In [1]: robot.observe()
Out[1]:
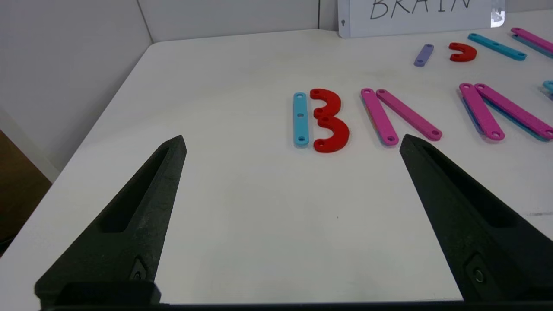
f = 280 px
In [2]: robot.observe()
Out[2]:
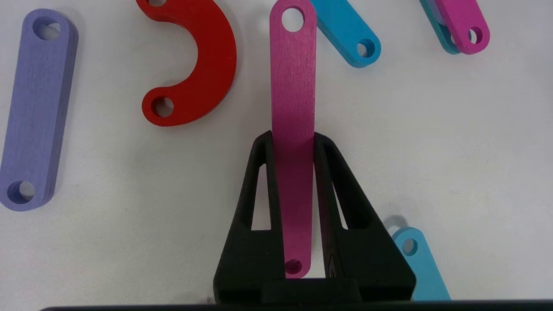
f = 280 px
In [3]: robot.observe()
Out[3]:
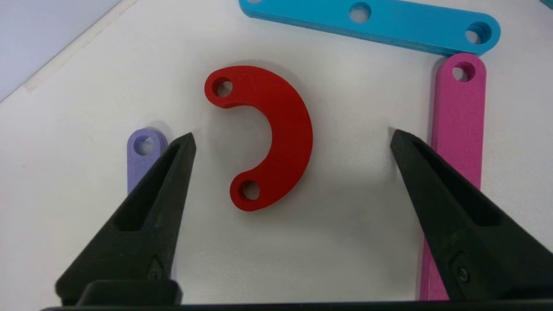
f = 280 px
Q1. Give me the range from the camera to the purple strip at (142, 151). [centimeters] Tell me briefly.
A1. It's 14.1 cm away.

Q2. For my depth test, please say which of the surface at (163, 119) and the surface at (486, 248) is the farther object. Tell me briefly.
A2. The surface at (163, 119), I'd say.

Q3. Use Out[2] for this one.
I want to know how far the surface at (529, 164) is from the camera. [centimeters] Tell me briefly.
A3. I'd estimate 17.3 cm.

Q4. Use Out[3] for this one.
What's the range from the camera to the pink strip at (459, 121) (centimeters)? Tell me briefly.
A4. 11.9 cm from the camera.

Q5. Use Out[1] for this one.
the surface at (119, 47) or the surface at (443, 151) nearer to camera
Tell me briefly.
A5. The closer one is the surface at (443, 151).

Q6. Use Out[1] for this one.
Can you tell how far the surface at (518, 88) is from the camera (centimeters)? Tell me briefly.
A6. Around 41.4 cm.

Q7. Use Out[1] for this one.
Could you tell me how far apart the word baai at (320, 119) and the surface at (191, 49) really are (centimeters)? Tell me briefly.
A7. approx 37.6 cm

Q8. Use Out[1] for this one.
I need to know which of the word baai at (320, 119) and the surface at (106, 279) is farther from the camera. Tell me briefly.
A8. I'd go with the word baai at (320, 119).

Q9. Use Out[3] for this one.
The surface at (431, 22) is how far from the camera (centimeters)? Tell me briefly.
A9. The depth is 12.3 cm.

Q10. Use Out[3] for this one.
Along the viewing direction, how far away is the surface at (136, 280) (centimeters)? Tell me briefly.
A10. Approximately 6.1 cm.

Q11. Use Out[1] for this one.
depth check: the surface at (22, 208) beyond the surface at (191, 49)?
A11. yep

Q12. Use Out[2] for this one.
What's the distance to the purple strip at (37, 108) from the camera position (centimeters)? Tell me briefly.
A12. Estimated at 11.9 cm.

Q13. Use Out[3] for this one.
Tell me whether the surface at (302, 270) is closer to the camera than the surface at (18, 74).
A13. yep

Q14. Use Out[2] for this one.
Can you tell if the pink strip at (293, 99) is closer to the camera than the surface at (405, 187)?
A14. yep

